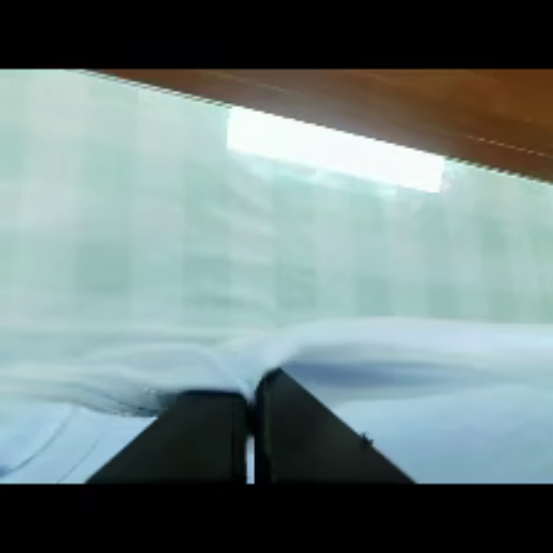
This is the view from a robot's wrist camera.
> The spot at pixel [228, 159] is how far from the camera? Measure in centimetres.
46.9 cm
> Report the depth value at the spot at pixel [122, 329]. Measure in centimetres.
39.6 cm
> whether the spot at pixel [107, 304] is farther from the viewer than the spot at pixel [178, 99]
No
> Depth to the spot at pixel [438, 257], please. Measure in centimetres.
53.5 cm
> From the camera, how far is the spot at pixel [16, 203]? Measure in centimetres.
38.7 cm
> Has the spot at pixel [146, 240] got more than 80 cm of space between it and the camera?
No
